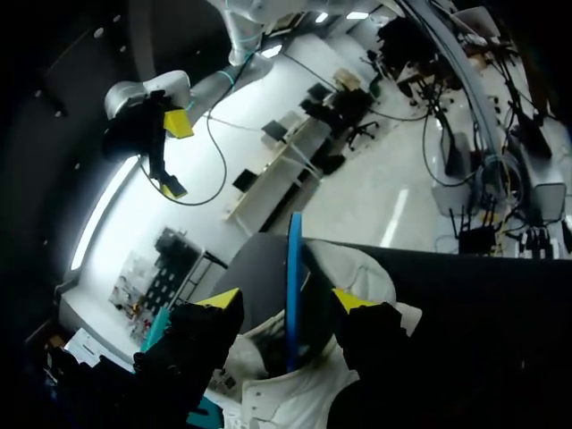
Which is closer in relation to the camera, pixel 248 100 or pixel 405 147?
pixel 405 147

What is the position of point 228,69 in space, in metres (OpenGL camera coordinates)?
(-0.184, 0.474, -0.435)

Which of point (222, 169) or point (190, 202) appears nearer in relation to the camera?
point (190, 202)

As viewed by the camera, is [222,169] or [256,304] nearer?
[256,304]

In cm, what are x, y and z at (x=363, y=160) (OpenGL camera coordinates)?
(96.3, 74.2, -215.9)

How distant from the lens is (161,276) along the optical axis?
6.947 ft

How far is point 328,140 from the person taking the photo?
364.4 cm

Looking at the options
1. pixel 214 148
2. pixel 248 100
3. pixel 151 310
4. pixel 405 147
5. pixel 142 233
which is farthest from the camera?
pixel 248 100

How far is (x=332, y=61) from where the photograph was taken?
3.37m

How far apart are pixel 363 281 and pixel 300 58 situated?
502.0cm

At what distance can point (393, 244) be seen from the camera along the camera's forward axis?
3.537 feet

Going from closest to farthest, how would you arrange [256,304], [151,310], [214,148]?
1. [256,304]
2. [151,310]
3. [214,148]

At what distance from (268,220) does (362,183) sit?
68.55 inches

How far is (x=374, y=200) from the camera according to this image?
5.012 feet

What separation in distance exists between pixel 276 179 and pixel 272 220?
0.71 meters

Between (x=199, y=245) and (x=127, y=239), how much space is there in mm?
1266

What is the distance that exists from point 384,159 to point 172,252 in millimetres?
2871

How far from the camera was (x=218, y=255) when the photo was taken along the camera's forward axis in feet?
9.12

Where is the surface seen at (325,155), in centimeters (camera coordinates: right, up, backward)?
(72.3, 117.5, -331.2)

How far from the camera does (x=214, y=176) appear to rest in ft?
9.13

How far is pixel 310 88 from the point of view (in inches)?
135.39

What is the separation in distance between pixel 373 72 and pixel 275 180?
4.42 metres

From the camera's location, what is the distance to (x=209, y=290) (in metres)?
2.73
